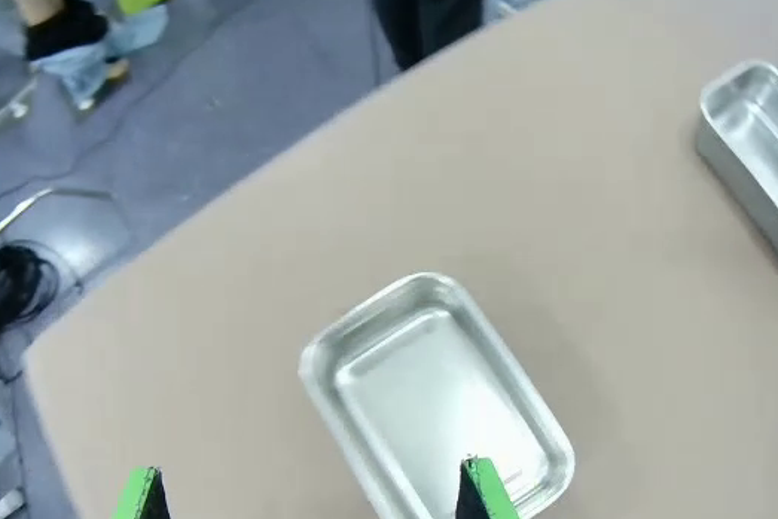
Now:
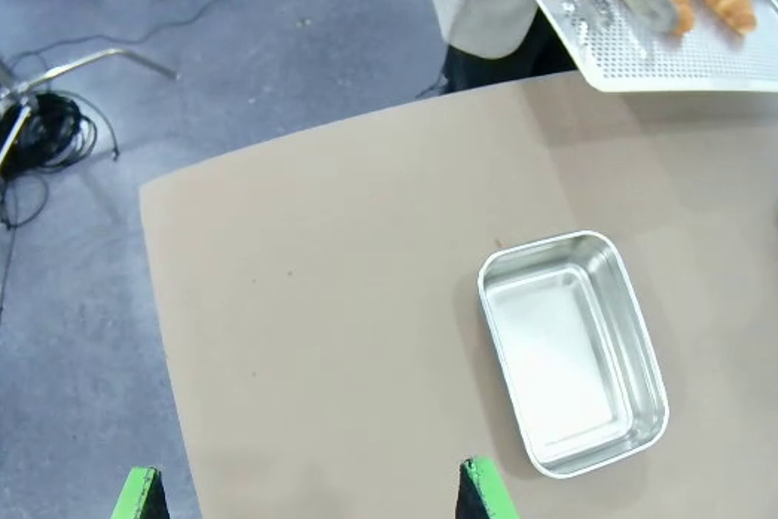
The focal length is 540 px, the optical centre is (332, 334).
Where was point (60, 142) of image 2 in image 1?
[28, 289]
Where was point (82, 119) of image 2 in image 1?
[41, 263]
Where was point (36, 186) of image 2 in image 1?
[20, 337]
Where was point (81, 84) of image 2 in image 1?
[29, 229]
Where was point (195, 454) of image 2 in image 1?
out of view
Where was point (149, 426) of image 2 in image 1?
out of view
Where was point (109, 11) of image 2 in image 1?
[37, 150]
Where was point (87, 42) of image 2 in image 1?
[26, 186]
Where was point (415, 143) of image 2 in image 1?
[243, 233]
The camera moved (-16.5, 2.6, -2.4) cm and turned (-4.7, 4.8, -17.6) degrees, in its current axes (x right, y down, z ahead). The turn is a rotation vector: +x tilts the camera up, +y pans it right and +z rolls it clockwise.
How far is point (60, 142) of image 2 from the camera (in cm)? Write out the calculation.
In image 1: (28, 289)
Lens distortion: too large to triangulate
Depth by eye ≈ 156.8 cm
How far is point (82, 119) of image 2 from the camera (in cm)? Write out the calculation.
In image 1: (41, 263)
Lens distortion: too large to triangulate
Depth by eye ≈ 159.8 cm
